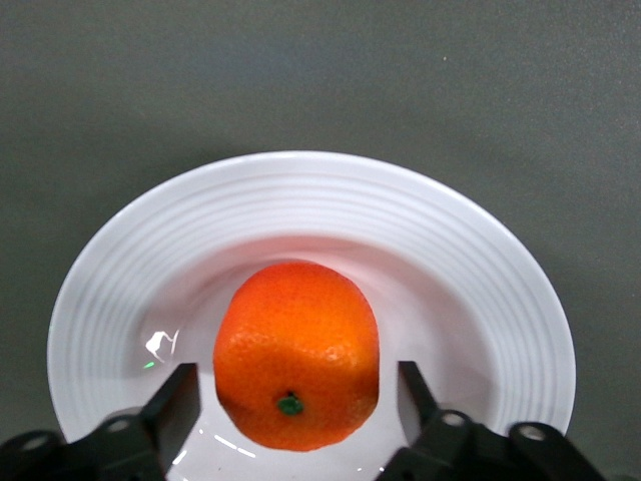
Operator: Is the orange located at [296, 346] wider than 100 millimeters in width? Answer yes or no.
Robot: No.
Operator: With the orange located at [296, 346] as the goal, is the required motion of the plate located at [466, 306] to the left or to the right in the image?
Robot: left
